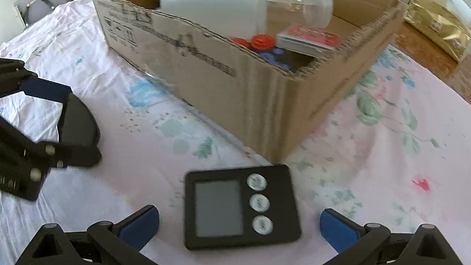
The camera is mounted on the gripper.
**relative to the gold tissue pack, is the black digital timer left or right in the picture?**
left

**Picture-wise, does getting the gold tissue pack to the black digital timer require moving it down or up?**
down

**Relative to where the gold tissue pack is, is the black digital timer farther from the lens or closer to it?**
closer

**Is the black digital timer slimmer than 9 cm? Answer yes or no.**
yes

